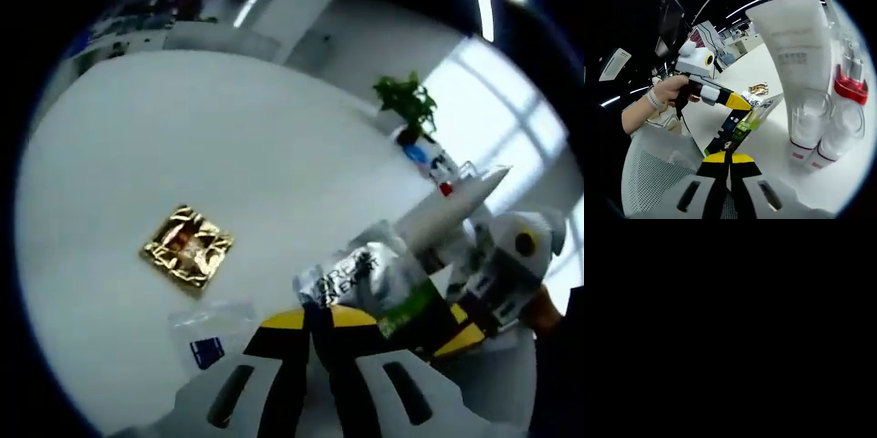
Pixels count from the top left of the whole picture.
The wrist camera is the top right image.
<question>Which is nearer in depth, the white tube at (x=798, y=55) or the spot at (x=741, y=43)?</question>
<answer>It's the white tube at (x=798, y=55).</answer>
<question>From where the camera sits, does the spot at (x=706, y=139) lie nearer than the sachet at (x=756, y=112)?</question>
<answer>no</answer>
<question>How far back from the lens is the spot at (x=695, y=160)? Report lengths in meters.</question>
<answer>I'd say 0.219 m.</answer>
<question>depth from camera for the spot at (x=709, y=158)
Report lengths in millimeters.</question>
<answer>Around 91 mm.</answer>
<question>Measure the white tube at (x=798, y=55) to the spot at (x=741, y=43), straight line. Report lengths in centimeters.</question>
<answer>It comes to 363.2 cm.</answer>
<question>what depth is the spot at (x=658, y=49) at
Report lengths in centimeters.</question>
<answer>Roughly 109.5 cm.</answer>
